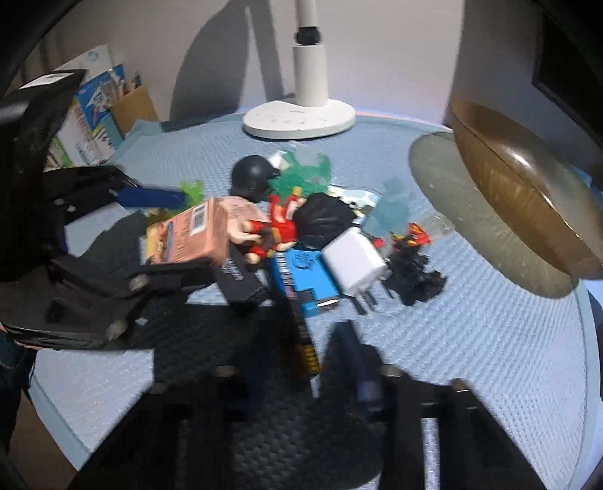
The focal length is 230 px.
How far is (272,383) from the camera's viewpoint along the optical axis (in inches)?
4.48

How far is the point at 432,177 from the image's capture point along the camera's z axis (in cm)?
19.9

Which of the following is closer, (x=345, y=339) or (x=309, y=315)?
(x=345, y=339)

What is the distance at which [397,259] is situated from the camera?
0.390 ft

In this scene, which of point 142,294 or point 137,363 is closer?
point 142,294

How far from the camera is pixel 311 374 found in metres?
0.098

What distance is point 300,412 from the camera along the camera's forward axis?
0.342ft

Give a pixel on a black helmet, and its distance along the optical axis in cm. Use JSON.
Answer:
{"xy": [253, 177], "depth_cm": 16.7}

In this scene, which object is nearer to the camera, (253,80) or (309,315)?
(309,315)

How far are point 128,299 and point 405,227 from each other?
0.158 meters

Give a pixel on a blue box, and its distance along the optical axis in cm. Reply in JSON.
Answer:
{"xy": [309, 275], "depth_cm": 13.3}

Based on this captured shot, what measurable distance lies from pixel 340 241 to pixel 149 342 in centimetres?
14.1

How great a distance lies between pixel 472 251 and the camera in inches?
5.86

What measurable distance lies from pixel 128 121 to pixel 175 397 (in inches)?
21.23

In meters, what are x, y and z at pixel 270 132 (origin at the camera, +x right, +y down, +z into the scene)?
(-0.039, -0.156, 0.239)

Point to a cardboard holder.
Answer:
[132, 106]

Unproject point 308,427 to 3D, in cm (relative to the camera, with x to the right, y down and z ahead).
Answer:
(0.3, 8.4, 10.0)

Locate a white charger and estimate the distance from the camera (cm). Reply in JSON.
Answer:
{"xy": [354, 264], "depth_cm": 12.0}

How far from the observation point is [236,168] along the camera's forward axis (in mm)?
172

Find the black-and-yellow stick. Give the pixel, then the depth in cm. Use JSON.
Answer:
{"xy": [302, 336], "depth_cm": 10.5}

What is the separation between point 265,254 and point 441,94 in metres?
0.397

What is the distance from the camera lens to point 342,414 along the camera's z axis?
4.03 inches
